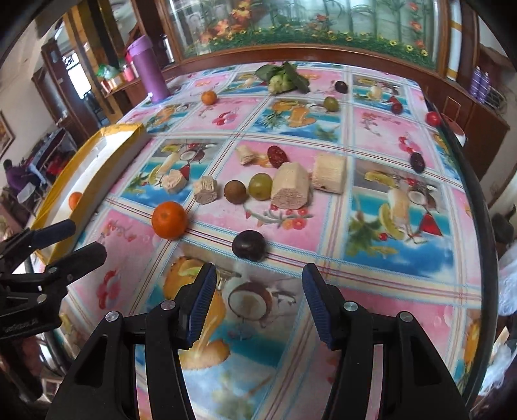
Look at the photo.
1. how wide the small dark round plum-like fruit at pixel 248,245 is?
1.0 inches
